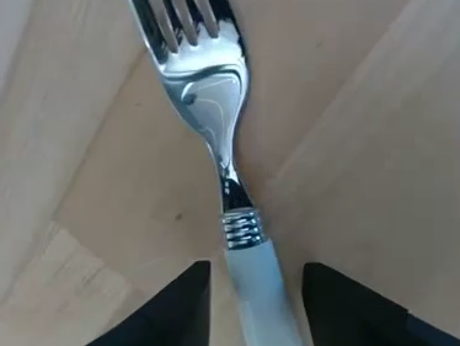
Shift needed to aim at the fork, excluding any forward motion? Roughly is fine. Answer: Left: 2 centimetres, then up: 6 centimetres
